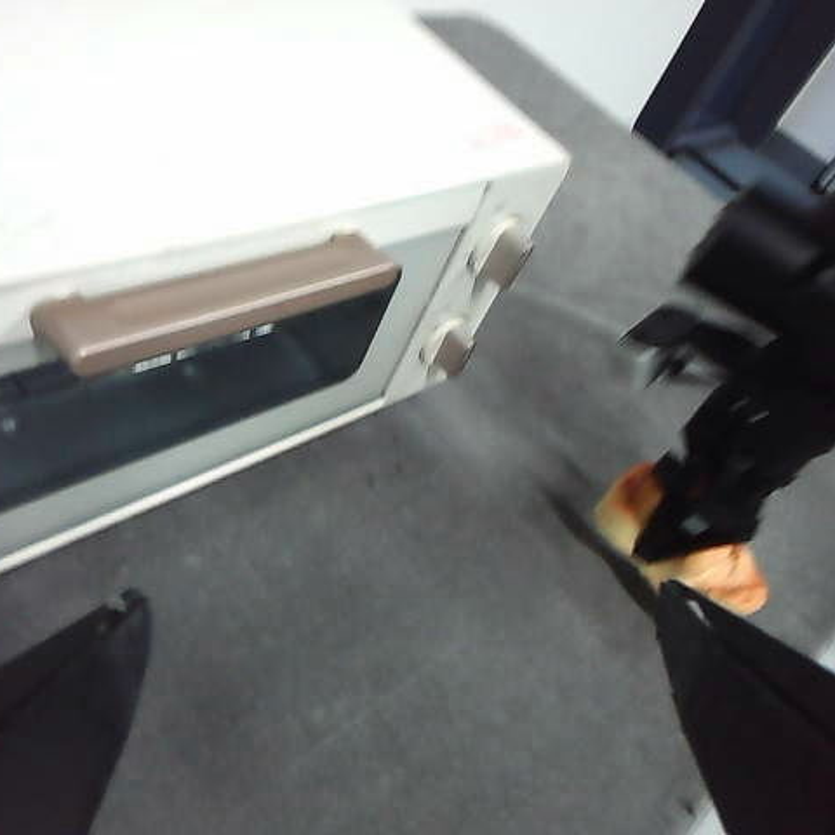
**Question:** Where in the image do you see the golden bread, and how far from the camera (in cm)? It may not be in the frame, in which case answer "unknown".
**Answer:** 714,567, 45 centimetres

